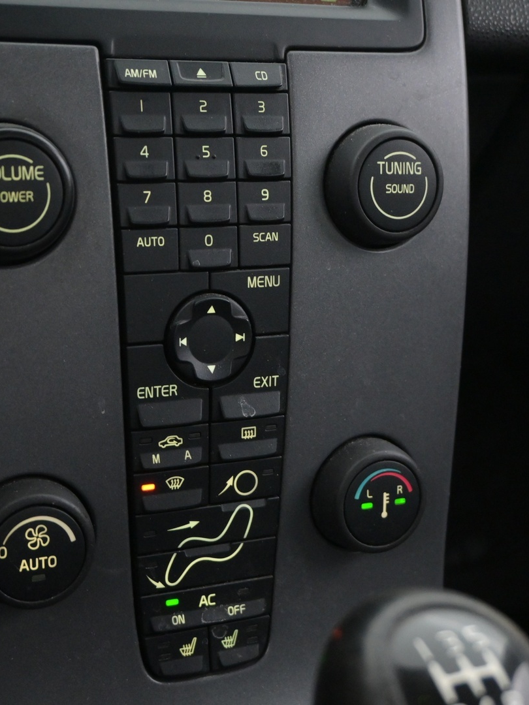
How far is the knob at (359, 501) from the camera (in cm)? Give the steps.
Endpoints: (366, 437), (366, 551)
Physical size ~ 4.2 cm
Size in the image = 551 - 437 = 114 px
Focal length ~ 1060 px
Depth = focal length * physical size / size in the image = 1060 * 4.2 / 114 = 39.1 cm
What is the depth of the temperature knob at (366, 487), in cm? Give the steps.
Endpoints: (367, 436), (367, 551)
Physical size ~ 4.2 cm
Size in the image = 551 - 436 = 115 px
Depth = focal length * physical size / size in the image = 1060 * 4.2 / 115 = 38.7 cm
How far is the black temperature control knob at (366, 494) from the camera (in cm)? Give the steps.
Endpoints: (366, 437), (366, 551)
Physical size ~ 4.2 cm
Size in the image = 551 - 437 = 114 px
Depth = focal length * physical size / size in the image = 1060 * 4.2 / 114 = 39.1 cm
